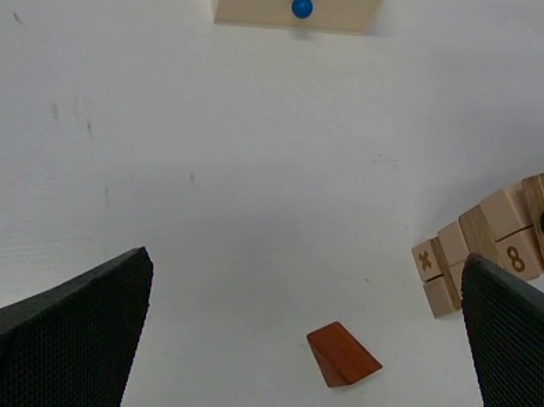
Do we move right or left to line up with the reddish brown wood block at pixel (346,363)? Use a full sentence. With respect to the fingers, the reddish brown wood block at pixel (346,363) is located on the right.
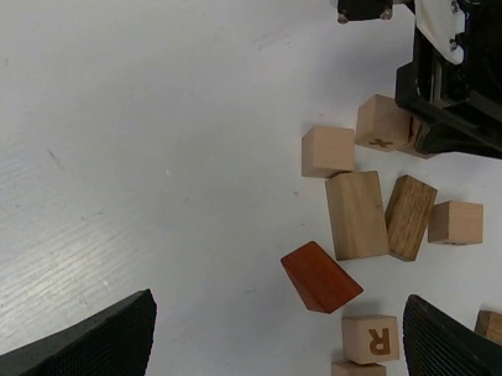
Do we move right or left to line up with the plain cube at pixel (328,147)? Use a full sentence. With respect to the fingers, the plain cube at pixel (328,147) is located on the right.
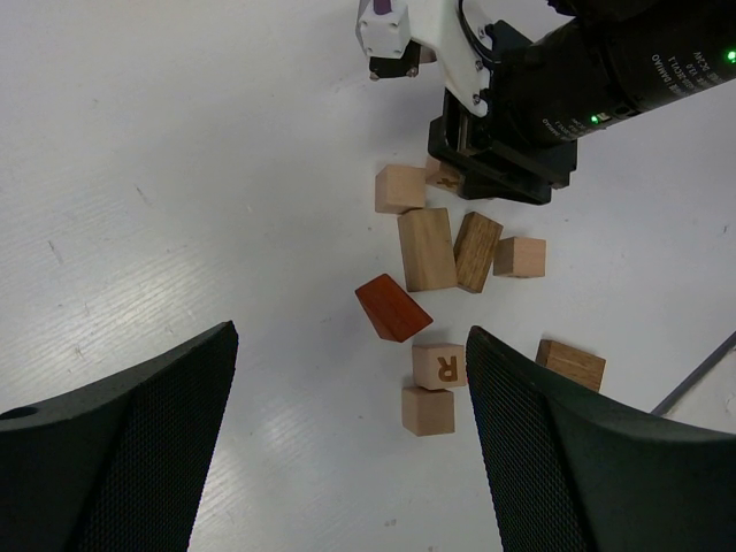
Do we move right or left to line up with the plain cube at pixel (438,365)? Use a full sentence. With respect to the fingers, the plain cube at pixel (438,365) is located on the right.
